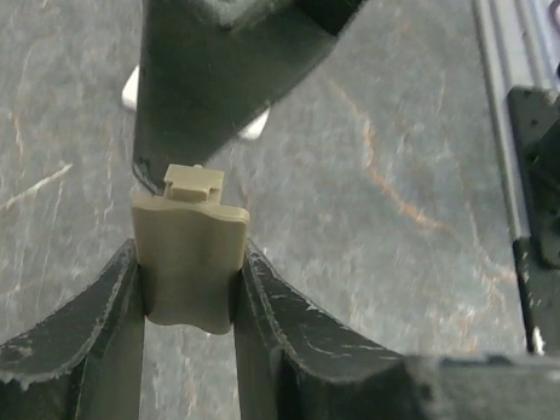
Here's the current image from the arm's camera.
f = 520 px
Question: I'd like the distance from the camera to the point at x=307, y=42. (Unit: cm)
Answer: Around 16.4 cm.

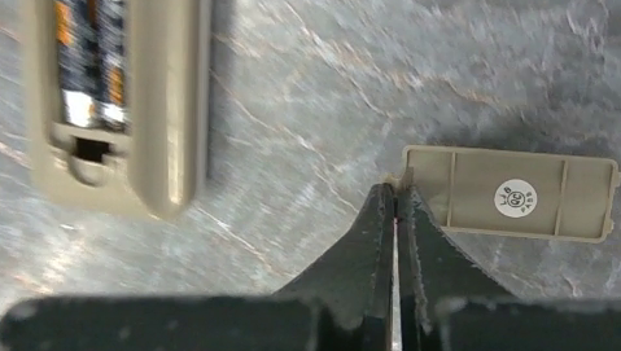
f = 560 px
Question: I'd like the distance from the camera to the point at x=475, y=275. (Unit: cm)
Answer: Around 8.6 cm.

